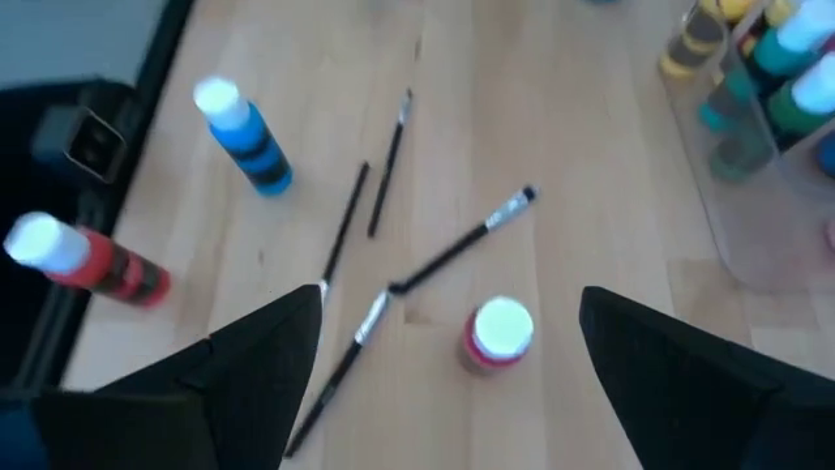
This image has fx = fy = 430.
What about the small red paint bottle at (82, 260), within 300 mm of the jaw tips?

Yes.

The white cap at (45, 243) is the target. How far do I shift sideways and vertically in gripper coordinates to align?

Left by 207 mm, down by 28 mm.

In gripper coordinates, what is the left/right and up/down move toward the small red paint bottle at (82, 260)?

Left by 201 mm, down by 44 mm.

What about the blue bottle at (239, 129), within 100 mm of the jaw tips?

No.

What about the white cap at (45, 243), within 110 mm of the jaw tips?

No.

